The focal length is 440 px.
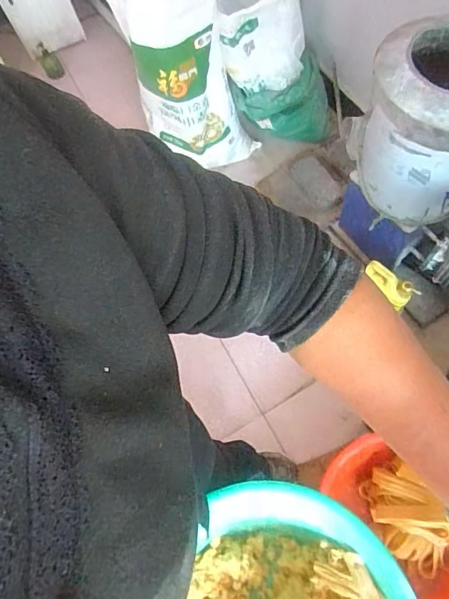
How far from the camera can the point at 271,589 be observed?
0.77 m

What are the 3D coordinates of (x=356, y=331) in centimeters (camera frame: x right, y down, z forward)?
(9.1, 2.1, 30.0)

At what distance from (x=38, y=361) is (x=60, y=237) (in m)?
0.05

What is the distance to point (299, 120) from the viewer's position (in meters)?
1.47

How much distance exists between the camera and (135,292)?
0.641 feet

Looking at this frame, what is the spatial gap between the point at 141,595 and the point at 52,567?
47mm

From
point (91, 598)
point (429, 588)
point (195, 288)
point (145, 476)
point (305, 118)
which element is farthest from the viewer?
point (305, 118)

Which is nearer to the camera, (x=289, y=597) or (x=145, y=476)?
(x=145, y=476)

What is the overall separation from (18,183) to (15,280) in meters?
0.03

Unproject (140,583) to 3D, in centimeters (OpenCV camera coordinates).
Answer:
(-3.3, 11.4, 19.2)

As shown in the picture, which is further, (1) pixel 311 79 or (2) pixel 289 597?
(1) pixel 311 79

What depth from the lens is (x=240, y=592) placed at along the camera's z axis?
0.77 meters

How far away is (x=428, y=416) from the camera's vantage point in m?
0.31

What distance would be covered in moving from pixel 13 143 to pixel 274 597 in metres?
0.83

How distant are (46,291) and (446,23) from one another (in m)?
1.09

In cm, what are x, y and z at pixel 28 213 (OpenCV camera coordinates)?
(-6.9, -3.1, 15.7)

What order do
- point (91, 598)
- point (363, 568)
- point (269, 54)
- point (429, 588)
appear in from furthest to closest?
point (269, 54), point (429, 588), point (363, 568), point (91, 598)

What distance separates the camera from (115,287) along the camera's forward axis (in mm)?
187

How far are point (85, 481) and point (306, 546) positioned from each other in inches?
27.69

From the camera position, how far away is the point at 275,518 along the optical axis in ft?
2.51

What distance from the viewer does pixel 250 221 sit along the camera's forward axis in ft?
0.86

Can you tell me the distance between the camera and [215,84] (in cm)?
132.9

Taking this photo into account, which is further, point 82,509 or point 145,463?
point 145,463
